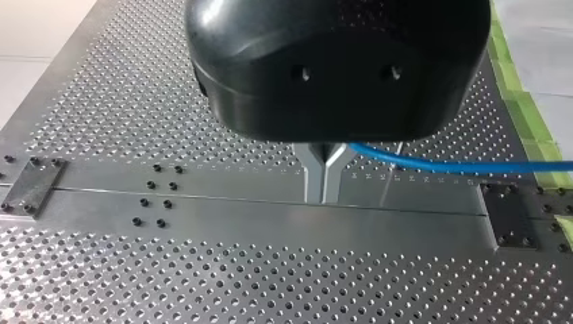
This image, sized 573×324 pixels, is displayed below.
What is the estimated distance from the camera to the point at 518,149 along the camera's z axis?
0.61 meters

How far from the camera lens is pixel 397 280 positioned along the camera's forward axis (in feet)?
1.56

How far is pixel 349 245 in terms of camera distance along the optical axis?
1.656 feet

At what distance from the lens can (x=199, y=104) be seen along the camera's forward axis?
2.193 feet

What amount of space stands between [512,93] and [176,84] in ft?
1.87

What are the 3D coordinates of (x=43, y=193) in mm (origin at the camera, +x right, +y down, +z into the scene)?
(-324, 25, 540)

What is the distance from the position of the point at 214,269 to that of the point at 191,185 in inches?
5.25

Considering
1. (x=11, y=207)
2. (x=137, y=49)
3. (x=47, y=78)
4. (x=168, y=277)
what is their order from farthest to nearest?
1. (x=137, y=49)
2. (x=47, y=78)
3. (x=11, y=207)
4. (x=168, y=277)

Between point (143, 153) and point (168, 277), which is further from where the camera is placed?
point (143, 153)

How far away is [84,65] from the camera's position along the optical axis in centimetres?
73.0

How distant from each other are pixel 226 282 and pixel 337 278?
12.7 cm

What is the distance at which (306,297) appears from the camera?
46.0 centimetres

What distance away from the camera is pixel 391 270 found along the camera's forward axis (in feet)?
1.59

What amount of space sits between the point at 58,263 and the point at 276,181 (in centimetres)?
28.2

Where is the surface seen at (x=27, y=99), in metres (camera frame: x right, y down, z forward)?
(-0.427, -0.123, 0.668)

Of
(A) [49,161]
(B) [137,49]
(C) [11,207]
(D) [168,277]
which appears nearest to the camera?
(D) [168,277]

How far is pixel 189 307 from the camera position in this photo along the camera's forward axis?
17.87 inches

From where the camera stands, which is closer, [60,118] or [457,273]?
[457,273]

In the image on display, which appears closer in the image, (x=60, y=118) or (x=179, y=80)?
(x=60, y=118)

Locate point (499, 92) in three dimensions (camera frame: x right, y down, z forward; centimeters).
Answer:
(35.4, -14.0, 70.1)

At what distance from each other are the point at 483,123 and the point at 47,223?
638mm

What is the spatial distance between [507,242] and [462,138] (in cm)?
18.6

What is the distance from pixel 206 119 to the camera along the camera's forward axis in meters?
0.65
